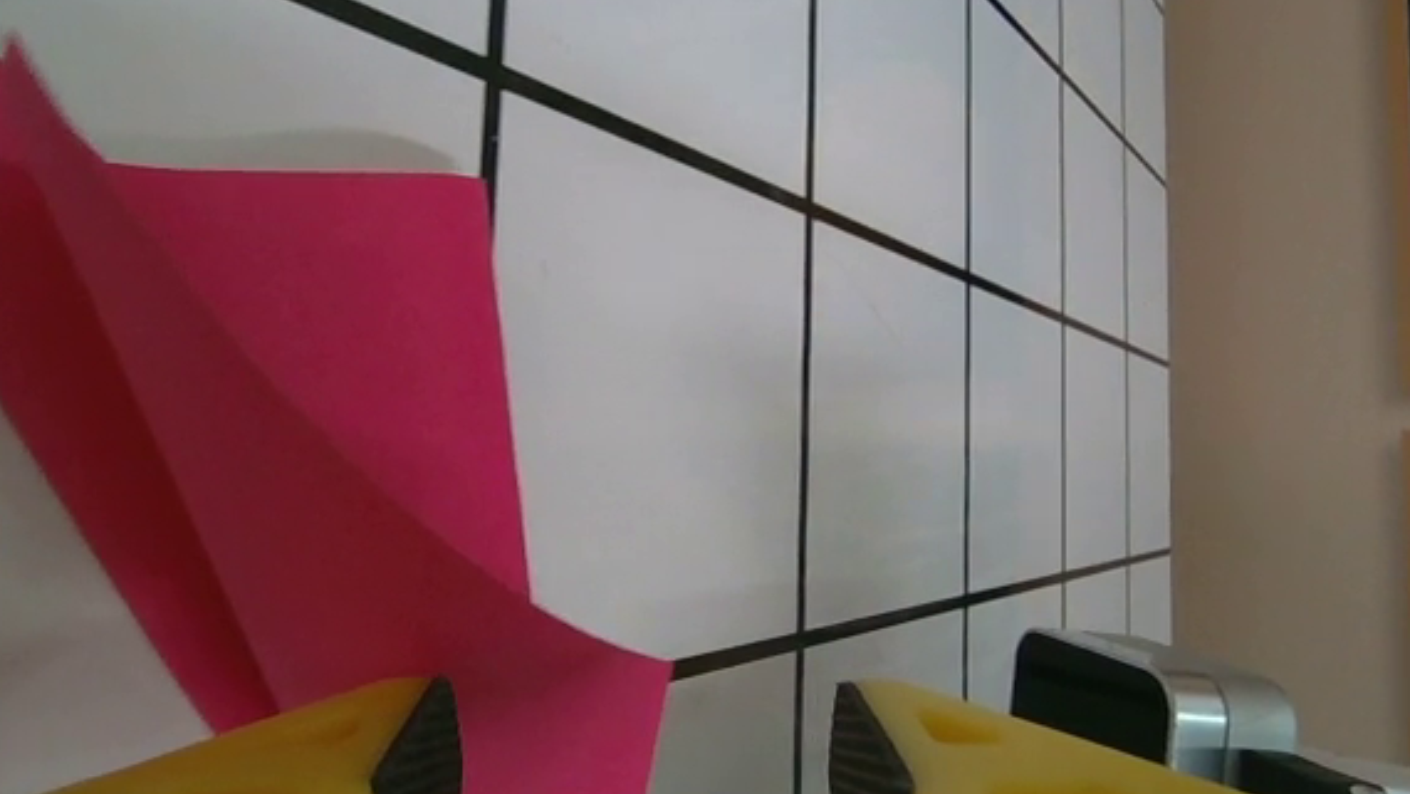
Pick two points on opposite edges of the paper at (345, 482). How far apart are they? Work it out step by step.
Real size ≈ 6.1 cm
Edges: (139, 614), (504, 382)
Size in the image = sqrt((504 - 139)^2 + (614 - 382)^2) = 432 px
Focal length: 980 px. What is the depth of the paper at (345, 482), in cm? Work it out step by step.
Distance = focal length * real size / size in the image = 980 * 6.1 / 432 = 13.8 cm
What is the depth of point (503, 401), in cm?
15.3
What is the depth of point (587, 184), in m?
0.17
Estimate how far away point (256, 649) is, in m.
0.12
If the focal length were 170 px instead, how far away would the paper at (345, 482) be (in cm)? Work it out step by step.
Distance = focal length * real size / size in the image = 170 * 6.1 / 432 = 2.4 cm
